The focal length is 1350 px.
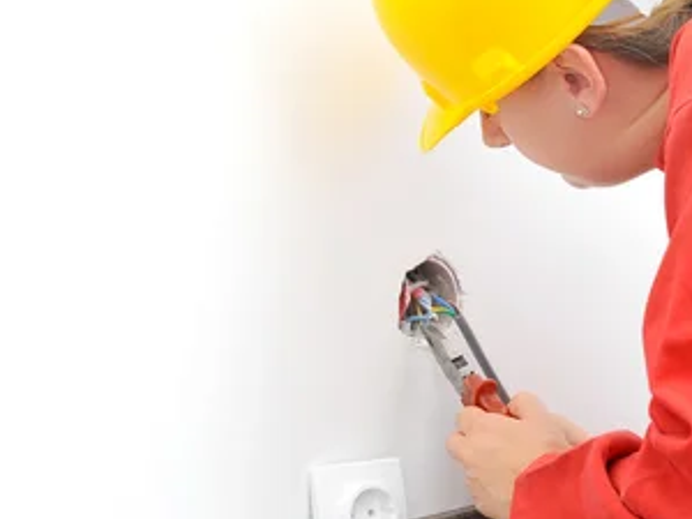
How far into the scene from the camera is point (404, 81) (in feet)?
3.78

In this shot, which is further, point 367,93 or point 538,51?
point 367,93

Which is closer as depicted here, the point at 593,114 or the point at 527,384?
the point at 593,114

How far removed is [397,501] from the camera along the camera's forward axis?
1.15 meters

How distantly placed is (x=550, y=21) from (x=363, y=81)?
234 mm

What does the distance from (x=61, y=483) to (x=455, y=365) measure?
0.35 meters

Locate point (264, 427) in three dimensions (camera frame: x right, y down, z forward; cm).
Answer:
(-7, 14, 109)

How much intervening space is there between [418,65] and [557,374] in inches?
15.8

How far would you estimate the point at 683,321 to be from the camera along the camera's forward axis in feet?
2.69

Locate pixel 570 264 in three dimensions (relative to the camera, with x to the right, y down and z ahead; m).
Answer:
(0.21, 0.00, 1.27)

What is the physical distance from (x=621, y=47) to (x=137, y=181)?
36cm

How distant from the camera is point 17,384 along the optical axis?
0.96 meters

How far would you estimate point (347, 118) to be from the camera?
1.11 meters

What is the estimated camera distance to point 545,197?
125 cm

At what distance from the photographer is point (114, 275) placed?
1.00 meters

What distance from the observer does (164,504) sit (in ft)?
3.43

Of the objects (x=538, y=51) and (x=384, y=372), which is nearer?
(x=538, y=51)

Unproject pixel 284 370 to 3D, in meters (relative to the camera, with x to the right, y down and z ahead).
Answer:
(-0.05, 0.09, 1.10)

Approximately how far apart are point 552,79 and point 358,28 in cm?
22

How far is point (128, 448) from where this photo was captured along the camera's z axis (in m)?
1.02

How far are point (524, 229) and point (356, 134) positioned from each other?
0.67 feet
